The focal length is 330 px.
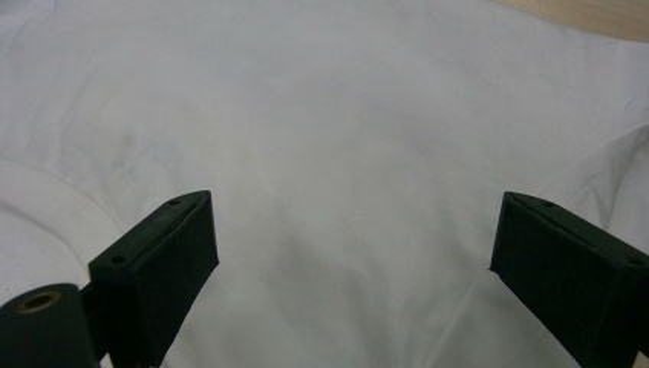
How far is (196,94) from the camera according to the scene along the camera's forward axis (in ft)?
0.630

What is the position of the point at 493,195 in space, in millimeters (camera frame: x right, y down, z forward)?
(80, 5, 155)

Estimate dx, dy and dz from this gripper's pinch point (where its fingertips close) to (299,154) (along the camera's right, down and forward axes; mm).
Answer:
(-21, -24, 61)

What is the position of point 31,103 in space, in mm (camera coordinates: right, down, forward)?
(-177, -49, 200)

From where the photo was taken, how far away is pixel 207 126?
182 mm

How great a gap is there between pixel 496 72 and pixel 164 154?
18.8cm

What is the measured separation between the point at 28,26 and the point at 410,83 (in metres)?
0.263

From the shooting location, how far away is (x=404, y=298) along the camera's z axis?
0.140 metres

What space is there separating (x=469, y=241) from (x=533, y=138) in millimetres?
65

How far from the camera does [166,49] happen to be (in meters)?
0.209

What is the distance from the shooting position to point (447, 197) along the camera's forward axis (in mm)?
157

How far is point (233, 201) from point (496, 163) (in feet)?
0.426

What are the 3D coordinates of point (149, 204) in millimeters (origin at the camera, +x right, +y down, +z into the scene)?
(-86, 10, 163)

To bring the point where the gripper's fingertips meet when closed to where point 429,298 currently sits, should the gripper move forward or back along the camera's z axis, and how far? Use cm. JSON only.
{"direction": "forward", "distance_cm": 2.8}

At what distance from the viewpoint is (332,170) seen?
16.8 centimetres

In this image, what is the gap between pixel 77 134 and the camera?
0.182 m

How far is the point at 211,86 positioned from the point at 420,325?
167mm

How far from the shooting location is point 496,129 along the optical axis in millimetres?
169

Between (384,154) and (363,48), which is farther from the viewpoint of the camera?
(363,48)

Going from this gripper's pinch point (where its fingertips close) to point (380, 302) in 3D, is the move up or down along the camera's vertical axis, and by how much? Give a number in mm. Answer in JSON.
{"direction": "down", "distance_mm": 41}

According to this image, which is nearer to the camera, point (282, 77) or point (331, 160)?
point (331, 160)

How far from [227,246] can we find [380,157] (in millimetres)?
86

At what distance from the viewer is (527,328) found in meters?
0.118

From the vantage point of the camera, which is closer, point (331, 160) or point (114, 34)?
point (331, 160)

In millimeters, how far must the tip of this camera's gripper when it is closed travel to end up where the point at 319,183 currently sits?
54
